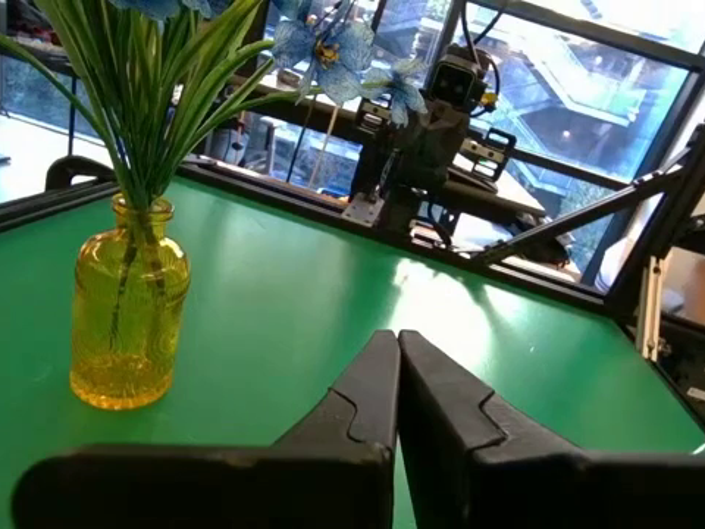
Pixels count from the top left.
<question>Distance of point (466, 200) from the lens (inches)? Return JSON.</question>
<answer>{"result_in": 41.6}</answer>
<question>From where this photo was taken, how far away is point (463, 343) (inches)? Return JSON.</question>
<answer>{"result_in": 20.7}</answer>
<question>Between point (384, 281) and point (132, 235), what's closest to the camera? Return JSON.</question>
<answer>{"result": "point (132, 235)"}</answer>
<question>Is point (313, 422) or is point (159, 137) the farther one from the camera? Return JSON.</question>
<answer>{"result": "point (159, 137)"}</answer>
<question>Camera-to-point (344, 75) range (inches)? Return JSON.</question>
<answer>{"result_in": 9.6}</answer>
